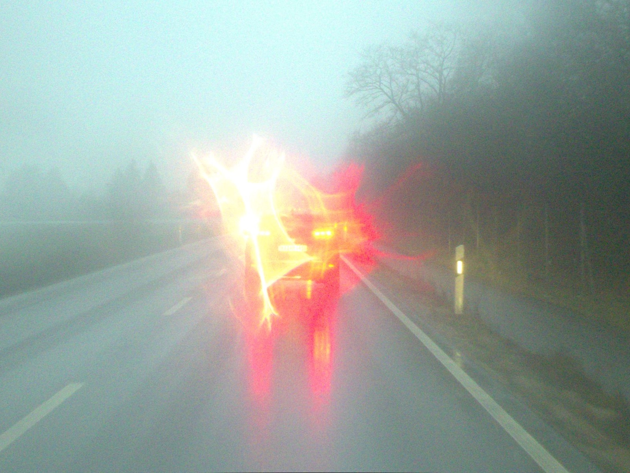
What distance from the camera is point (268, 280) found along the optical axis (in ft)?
78.3

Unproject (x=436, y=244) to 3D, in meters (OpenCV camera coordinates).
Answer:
(1.85, 0.12, 20.51)

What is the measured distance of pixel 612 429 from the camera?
10.1m

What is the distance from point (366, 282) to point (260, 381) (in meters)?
2.55

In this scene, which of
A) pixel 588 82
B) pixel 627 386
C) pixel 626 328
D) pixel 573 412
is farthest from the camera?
pixel 588 82

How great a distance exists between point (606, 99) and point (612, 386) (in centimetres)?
1851

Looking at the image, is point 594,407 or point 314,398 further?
point 314,398

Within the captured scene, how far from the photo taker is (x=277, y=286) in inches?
938

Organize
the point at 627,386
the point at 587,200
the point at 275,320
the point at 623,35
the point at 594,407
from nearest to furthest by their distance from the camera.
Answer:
the point at 594,407
the point at 627,386
the point at 275,320
the point at 623,35
the point at 587,200

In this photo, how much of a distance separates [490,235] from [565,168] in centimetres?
1350

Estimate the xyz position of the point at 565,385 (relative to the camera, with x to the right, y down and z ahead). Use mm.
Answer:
(2301, 1357, 12407)

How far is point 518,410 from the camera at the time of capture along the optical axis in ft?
33.0

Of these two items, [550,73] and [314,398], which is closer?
[314,398]

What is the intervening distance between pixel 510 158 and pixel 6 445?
45.2m

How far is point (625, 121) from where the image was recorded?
2957cm

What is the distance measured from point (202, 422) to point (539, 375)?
447cm

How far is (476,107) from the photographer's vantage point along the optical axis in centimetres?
5579

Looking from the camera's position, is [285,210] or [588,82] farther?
[588,82]

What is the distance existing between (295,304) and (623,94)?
9.74m

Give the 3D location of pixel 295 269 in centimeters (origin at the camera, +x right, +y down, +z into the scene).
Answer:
(-35, 58, 2378)

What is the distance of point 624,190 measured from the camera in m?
30.8

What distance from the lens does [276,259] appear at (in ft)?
78.4

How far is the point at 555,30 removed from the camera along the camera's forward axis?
32.9m
